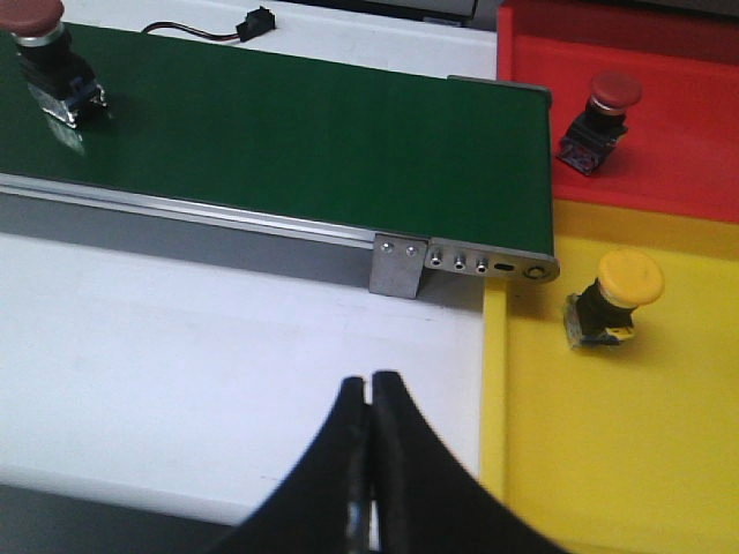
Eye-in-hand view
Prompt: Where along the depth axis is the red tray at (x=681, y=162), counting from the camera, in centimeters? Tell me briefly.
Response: Roughly 48.6 cm from the viewpoint.

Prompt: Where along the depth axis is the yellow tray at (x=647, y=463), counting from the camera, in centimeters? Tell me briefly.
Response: Roughly 34.4 cm from the viewpoint.

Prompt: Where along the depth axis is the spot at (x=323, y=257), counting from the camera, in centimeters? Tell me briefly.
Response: Roughly 41.8 cm from the viewpoint.

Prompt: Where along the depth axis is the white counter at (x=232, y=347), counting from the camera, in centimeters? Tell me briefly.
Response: Roughly 37.5 cm from the viewpoint.

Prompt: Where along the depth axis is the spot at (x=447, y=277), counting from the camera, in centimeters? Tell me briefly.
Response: Roughly 41.4 cm from the viewpoint.

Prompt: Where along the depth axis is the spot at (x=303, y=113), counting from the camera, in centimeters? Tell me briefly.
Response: Roughly 39.7 cm from the viewpoint.

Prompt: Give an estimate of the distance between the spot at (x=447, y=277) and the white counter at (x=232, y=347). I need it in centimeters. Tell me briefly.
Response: approx 15.9 cm

